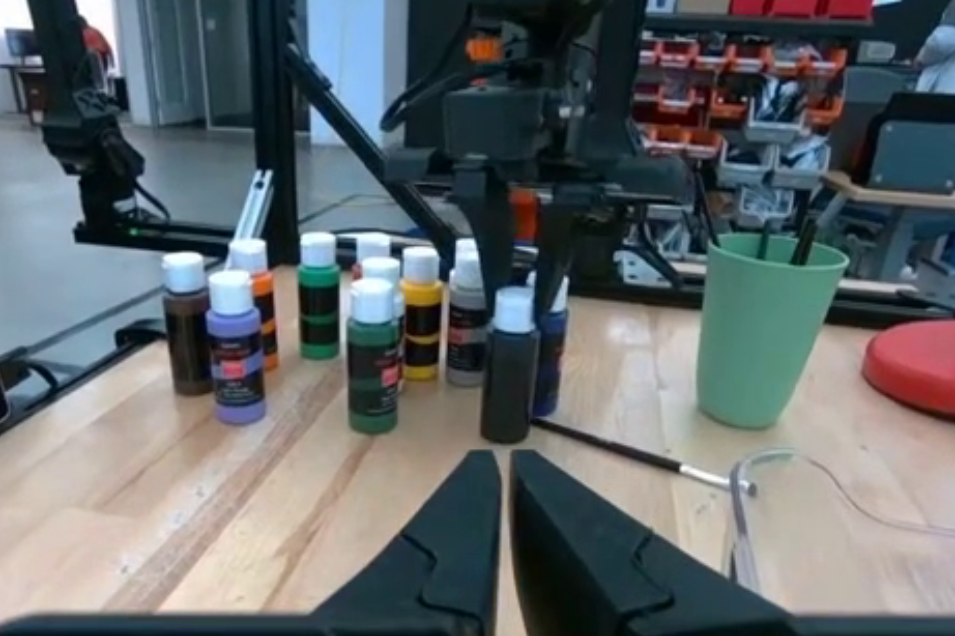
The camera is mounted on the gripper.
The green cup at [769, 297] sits 17 in from the camera.
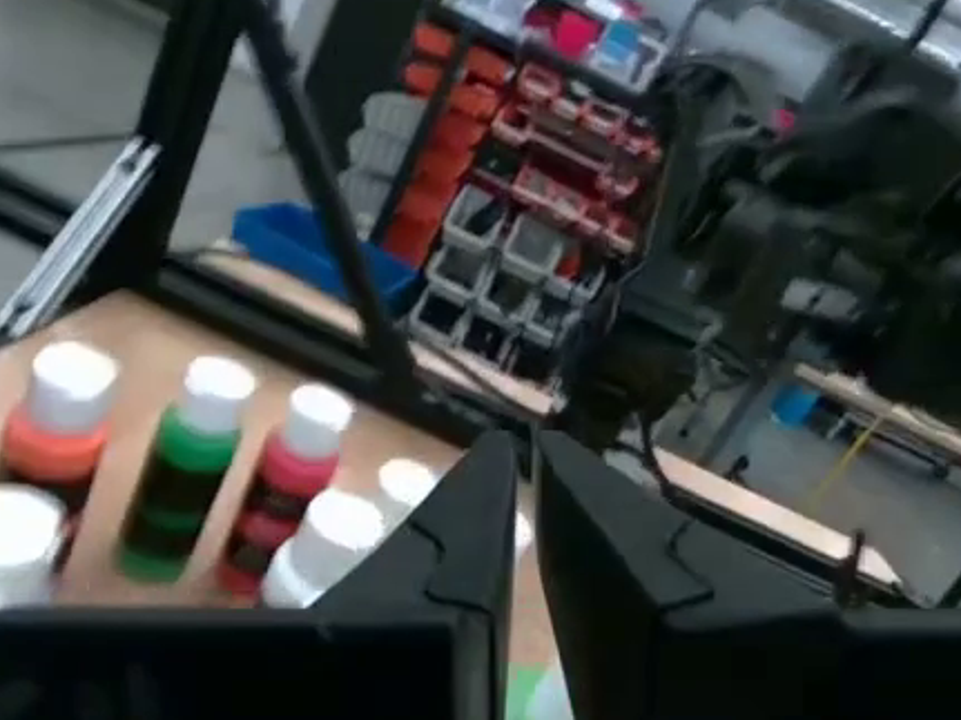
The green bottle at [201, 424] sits 11 in from the camera.
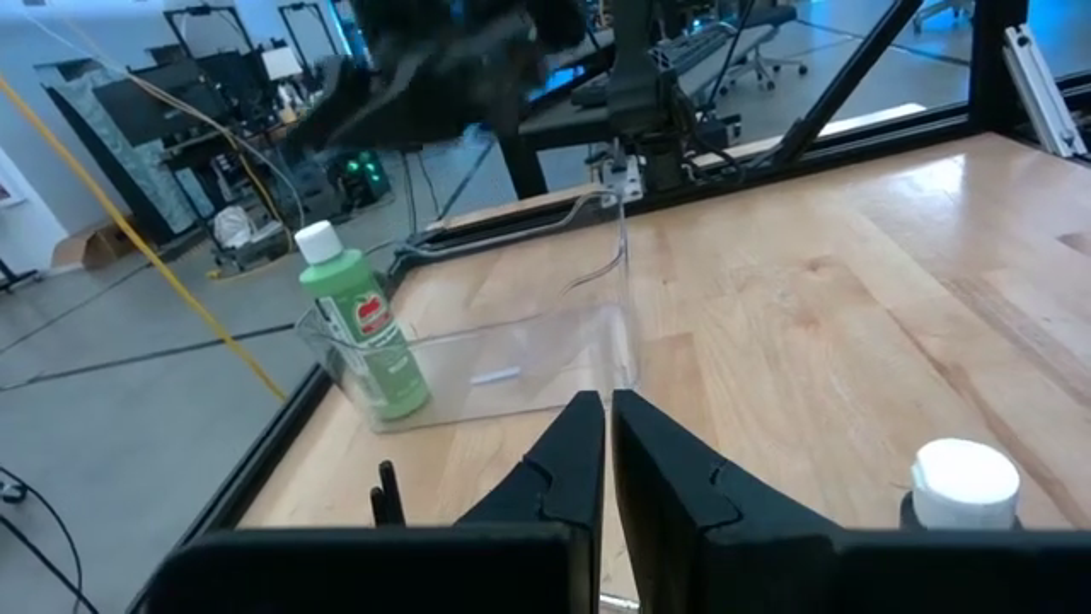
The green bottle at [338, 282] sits 15 in from the camera.
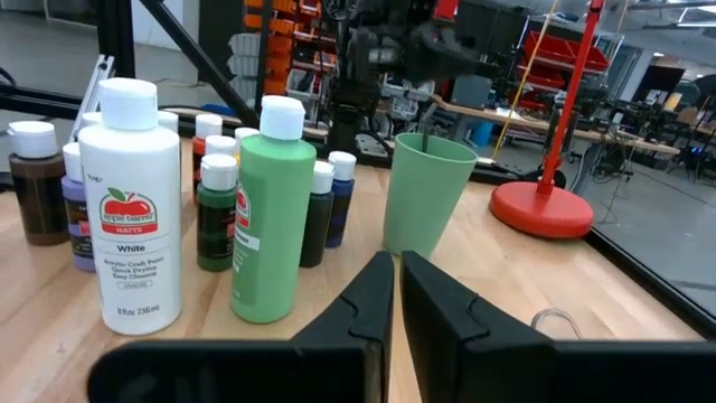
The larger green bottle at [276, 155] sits 9 in from the camera.
